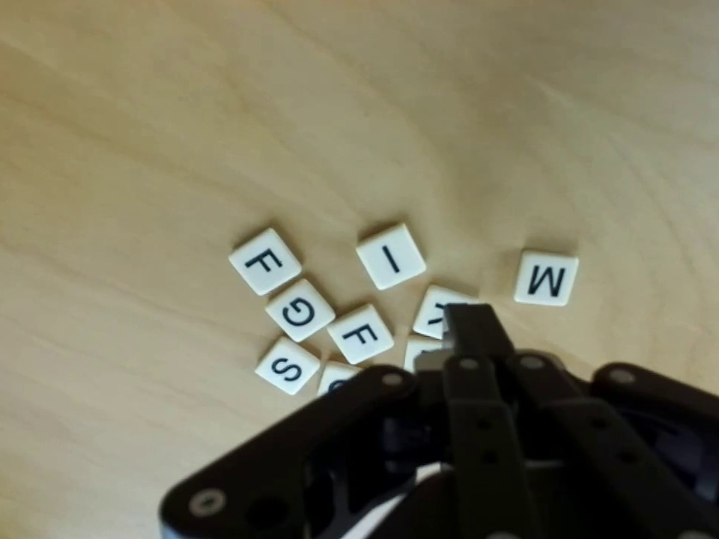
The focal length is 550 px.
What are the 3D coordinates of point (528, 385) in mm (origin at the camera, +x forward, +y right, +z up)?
(118, 37, -25)

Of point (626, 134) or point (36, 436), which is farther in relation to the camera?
point (36, 436)

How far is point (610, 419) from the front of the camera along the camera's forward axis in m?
0.097

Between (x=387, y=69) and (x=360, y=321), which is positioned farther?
(x=360, y=321)

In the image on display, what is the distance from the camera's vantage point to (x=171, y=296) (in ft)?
0.661

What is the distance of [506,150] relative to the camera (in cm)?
17.3

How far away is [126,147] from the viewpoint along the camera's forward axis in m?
0.179

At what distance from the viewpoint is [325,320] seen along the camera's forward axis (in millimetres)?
198

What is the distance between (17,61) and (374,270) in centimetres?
12.8

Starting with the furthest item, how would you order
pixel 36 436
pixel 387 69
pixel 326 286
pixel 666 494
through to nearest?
pixel 36 436 > pixel 326 286 > pixel 387 69 > pixel 666 494

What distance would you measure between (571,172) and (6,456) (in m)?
0.254

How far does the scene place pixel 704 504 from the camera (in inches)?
2.95

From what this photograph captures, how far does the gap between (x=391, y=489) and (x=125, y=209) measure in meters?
0.130

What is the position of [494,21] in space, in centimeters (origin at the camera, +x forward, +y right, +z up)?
(15.8, 3.9, 7.1)

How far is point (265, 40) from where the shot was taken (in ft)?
0.536

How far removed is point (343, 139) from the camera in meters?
0.174

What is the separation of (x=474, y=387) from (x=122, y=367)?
0.154m

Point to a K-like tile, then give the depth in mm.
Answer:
(431, 313), 197 mm
